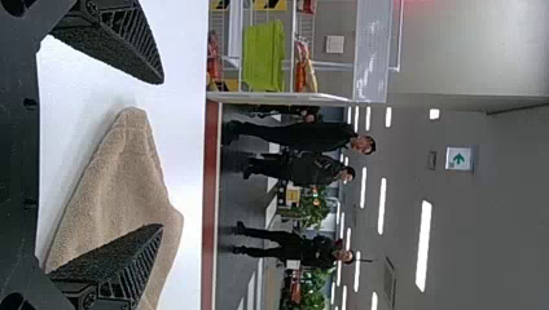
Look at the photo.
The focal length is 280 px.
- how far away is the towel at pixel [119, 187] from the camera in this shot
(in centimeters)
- The towel at pixel [119, 187] sits about 34.2cm away.
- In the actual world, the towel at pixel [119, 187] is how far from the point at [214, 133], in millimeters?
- Around 2726mm, point to point.
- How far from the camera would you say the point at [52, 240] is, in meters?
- Around 0.269m.
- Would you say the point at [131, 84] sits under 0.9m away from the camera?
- Yep.
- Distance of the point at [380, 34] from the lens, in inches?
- Maybe 62.5in.
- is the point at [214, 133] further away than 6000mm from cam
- Nope.
